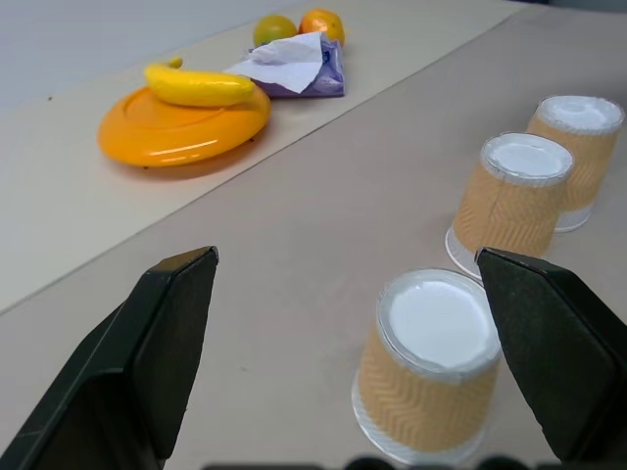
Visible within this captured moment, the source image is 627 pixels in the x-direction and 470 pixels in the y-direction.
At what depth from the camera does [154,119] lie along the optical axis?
398 millimetres

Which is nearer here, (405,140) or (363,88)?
(405,140)

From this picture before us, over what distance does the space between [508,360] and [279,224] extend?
0.837 feet

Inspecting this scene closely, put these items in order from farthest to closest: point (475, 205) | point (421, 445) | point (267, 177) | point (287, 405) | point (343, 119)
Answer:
point (343, 119)
point (267, 177)
point (475, 205)
point (287, 405)
point (421, 445)

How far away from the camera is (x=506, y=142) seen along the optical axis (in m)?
0.25

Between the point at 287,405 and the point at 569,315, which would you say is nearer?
the point at 569,315

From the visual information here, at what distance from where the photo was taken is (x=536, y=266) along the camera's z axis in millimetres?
81

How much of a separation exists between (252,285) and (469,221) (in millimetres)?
161

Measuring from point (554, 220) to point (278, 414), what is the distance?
21.0 centimetres

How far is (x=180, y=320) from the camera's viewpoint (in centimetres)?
7.6

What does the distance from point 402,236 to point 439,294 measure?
0.454 ft

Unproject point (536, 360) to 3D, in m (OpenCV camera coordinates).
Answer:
(0.046, 0.025, 0.078)

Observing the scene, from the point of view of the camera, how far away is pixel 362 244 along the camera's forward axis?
1.004ft

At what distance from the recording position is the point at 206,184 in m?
0.38

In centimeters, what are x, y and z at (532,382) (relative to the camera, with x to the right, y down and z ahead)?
(4.6, 3.0, 8.0)

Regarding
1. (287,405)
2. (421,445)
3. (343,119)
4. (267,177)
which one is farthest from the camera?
(343,119)

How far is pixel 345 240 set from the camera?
31.1cm

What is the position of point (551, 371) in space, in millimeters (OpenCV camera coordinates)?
(46, 26, 74)

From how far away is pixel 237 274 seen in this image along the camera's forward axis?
0.29 meters

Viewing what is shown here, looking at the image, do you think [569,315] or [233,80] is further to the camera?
[233,80]

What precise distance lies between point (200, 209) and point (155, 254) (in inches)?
2.36

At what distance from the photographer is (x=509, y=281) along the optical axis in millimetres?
88

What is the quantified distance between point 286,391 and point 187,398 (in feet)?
0.51
